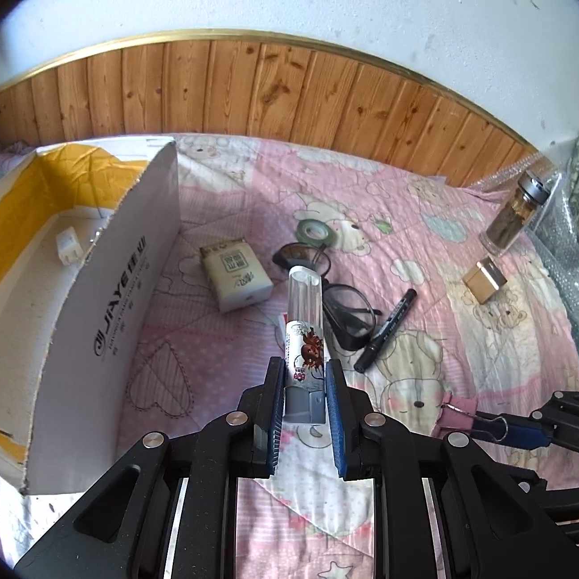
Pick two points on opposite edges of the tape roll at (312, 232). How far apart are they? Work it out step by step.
Actual span ~ 5.2 cm
Edges: (297, 227), (335, 239)
Apparent span = sqrt((335 - 297)**2 + (239 - 227)**2) = 40 px
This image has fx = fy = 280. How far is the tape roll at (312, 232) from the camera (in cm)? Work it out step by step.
Depth = focal length * actual span / apparent span = 280 * 5.2 / 40 = 36.4 cm
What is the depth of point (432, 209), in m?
0.485
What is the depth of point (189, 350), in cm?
23.0
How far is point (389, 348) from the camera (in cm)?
27.9
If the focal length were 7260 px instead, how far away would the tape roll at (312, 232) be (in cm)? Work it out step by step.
Depth = focal length * actual span / apparent span = 7260 * 5.2 / 40 = 943.8 cm
